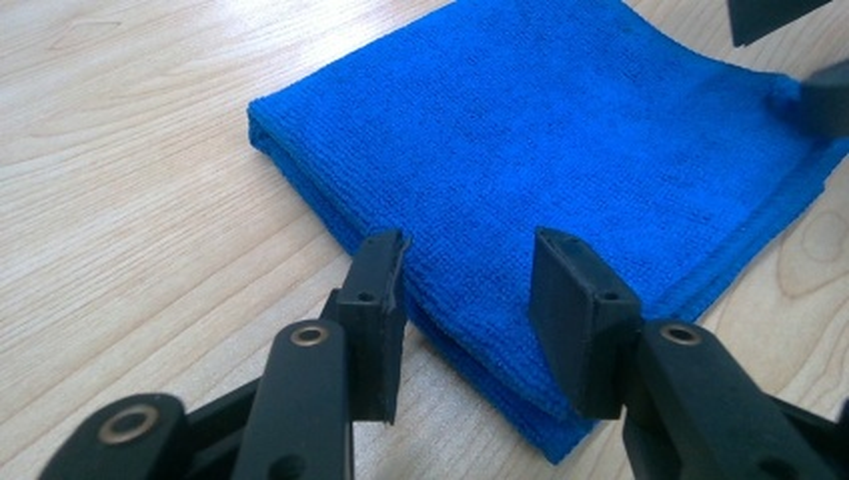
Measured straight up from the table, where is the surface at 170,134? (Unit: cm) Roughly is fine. 0 centimeters
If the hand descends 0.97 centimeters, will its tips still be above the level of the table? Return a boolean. True
